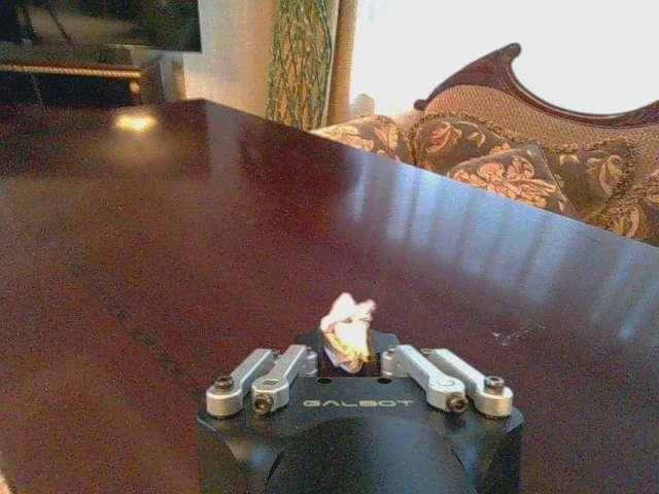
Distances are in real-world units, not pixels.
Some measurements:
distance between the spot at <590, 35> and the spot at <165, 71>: 7.0 ft
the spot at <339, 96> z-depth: 8.4 ft
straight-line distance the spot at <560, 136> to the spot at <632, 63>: 1.0 ft
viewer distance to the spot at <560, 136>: 4.4 ft
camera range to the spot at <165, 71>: 7.7 ft
